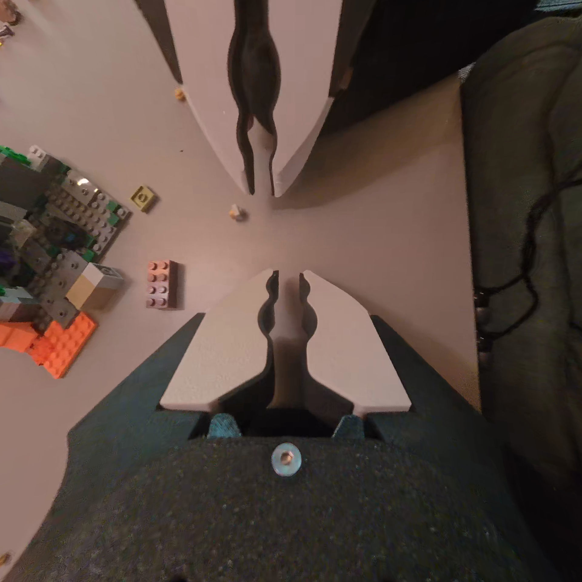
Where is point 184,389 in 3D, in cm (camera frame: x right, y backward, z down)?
(-2.9, -6.6, 2.7)

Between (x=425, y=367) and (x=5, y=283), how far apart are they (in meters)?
0.283

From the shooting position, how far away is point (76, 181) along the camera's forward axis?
0.629 ft

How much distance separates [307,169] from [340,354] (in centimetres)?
13.1

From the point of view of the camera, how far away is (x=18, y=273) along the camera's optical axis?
0.628ft

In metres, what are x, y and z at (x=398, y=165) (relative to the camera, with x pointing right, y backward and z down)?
(0.066, -0.149, -0.077)

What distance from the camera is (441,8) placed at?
135 millimetres

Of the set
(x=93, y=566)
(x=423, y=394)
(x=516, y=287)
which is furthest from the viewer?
(x=516, y=287)

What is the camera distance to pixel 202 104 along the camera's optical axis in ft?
0.360

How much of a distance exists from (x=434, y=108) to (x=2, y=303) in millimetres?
307

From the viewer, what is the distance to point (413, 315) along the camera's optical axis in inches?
5.39

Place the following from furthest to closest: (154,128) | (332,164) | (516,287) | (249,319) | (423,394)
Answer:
(154,128)
(332,164)
(516,287)
(249,319)
(423,394)

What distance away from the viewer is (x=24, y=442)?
0.178 m

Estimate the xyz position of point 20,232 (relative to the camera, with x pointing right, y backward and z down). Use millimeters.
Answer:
(-216, -195, -46)

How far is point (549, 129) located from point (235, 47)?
0.138 m

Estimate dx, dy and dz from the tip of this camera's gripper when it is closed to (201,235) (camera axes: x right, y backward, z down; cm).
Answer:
(-6.1, -2.7, -2.9)

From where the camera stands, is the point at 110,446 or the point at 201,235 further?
the point at 201,235

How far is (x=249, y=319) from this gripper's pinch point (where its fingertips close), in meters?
0.058

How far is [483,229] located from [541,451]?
10.7 cm

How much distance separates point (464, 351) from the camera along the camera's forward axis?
0.425ft

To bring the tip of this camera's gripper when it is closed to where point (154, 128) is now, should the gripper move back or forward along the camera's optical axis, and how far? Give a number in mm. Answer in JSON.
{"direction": "forward", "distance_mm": 48}

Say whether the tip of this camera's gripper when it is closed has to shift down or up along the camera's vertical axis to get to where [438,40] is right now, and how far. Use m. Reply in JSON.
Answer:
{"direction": "up", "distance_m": 0.129}

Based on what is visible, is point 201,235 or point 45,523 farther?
point 201,235

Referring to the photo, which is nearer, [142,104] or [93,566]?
[93,566]

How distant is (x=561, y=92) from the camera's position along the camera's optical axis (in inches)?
4.09

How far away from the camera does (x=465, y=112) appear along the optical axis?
144 millimetres

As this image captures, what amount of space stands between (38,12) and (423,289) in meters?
0.431
